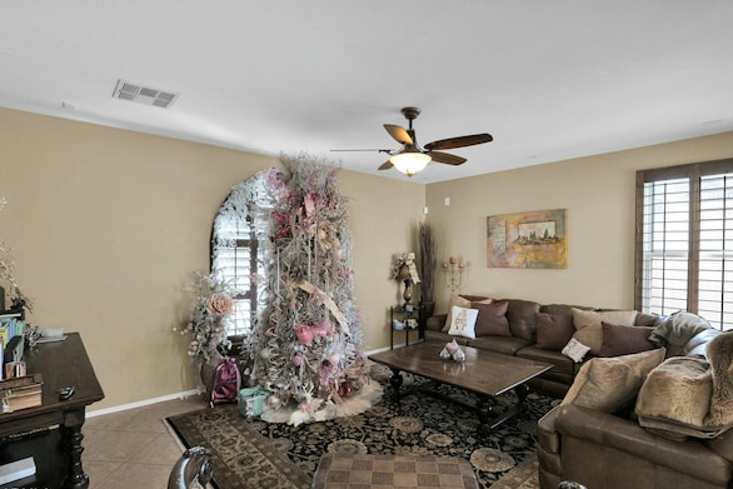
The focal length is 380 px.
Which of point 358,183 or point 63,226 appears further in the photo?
point 358,183

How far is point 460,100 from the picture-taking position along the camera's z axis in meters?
3.01

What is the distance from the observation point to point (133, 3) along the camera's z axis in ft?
6.01

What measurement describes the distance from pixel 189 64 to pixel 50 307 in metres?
2.43

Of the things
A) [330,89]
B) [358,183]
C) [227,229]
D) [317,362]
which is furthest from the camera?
[358,183]

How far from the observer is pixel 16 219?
10.1 feet

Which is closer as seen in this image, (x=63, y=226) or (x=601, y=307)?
(x=63, y=226)

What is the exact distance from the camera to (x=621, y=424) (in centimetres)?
200

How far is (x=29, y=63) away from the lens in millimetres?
2381

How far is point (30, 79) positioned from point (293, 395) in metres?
3.06

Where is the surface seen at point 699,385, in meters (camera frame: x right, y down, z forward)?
(1.56, 0.66, 1.80)

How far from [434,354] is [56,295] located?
3.48 m

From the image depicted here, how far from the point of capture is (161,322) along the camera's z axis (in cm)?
377

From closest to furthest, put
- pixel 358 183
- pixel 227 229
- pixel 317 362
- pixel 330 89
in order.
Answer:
pixel 330 89, pixel 317 362, pixel 227 229, pixel 358 183

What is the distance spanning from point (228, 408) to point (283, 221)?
1842mm

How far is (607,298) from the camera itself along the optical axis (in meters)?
4.45

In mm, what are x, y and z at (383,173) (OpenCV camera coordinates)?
(243, -1044, 5628)

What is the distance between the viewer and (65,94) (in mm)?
2830

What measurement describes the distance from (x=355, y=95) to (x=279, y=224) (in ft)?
4.27

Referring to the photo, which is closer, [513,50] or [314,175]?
[513,50]

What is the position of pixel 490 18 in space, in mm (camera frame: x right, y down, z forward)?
(631, -1149, 1971)

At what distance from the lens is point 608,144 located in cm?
421

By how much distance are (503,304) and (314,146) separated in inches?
122
